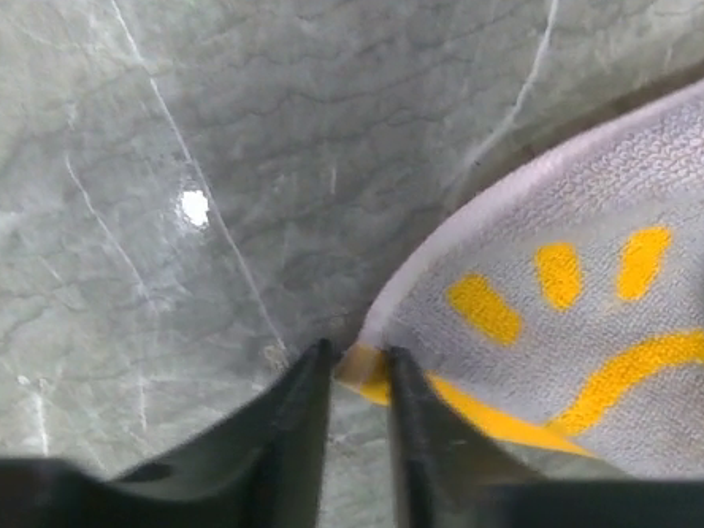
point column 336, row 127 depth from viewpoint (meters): 0.125
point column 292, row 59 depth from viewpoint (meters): 0.119
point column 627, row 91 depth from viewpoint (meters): 0.126
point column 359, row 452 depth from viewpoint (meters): 0.169
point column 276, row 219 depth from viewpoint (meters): 0.134
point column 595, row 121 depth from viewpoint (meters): 0.129
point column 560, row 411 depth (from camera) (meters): 0.149
